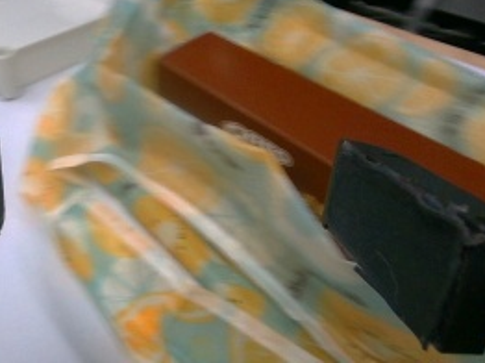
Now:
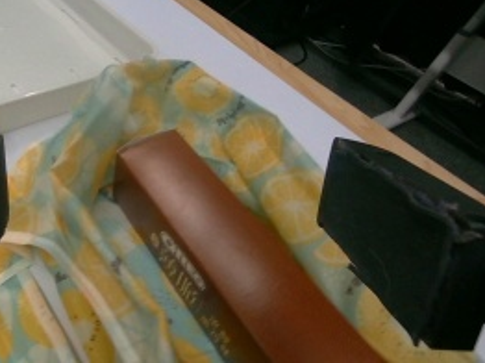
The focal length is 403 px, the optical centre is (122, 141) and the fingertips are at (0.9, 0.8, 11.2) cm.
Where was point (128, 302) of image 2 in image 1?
[212, 191]
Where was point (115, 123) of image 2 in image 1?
[150, 27]
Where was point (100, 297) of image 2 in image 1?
[177, 196]
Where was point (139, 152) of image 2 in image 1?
[181, 55]
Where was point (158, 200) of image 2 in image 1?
[216, 92]
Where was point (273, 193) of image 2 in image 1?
[332, 71]
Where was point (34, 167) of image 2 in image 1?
[70, 97]
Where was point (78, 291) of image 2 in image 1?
[151, 197]
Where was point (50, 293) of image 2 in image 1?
[118, 209]
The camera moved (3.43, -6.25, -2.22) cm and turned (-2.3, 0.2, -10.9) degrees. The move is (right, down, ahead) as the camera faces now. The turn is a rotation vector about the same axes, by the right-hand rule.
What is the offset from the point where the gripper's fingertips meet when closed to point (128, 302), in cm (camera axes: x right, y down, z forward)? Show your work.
In image 1: (212, 191)
Lens distortion: small
With the camera's turn undone = (212, 191) rotated by (2.3, -0.2, 10.9) degrees = (201, 191)
Shift in y = 191 − 302 = -111 px
Pixels from centre = 191 − 141 = 50 px
Depth = (focal length × move down − pixels from centre × move ahead) / shift = (403 × (-6.25) − 50 × (-2.22)) / (-111) = (-2518.75 − (-111)) / (-111) = -2407.75 / (-111) = 21.7 cm
Right of the camera = (x − centre x) × depth / focal length = (128 − 122) × 21.7 / 403 = 0.3 cm
Down from the camera = (y − centre y) × depth / focal length = (302 − 141) × 21.7 / 403 = 8.7 cm
Offset = (right, down, depth) − fingertips = (0.3, 8.7, 21.7) − (0.9, 0.8, 11.2) = (-0.6, 7.9, 10.5) cm
If I closed now, would that point be between the fingertips? no
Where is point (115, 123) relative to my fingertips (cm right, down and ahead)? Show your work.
In image 1: (150, 27)
Lens distortion: small
With the camera's turn undone = (150, 27) rotated by (2.3, -0.2, 10.9) degrees = (172, 17)
Shift in y = 17 − 123 = -106 px
Pixels from centre = 17 − 141 = -124 px
Depth = (focal length × move down − pixels from centre × move ahead) / shift = (403 × (-6.25) − (-124) × (-2.22)) / (-106) = (-2518.75 − 275.28) / (-106) = -2794.03 / (-106) = 26.4 cm
Right of the camera = (x − centre x) × depth / focal length = (115 − 122) × 26.4 / 403 = -0.5 cm
Down from the camera = (y − centre y) × depth / focal length = (123 − 141) × 26.4 / 403 = -1.2 cm
Offset = (right, down, depth) − fingertips = (-0.5, -1.2, 26.4) − (0.9, 0.8, 11.2) = (-1.4, -2.0, 15.2) cm
If I closed now, would that point be between the fingertips? no
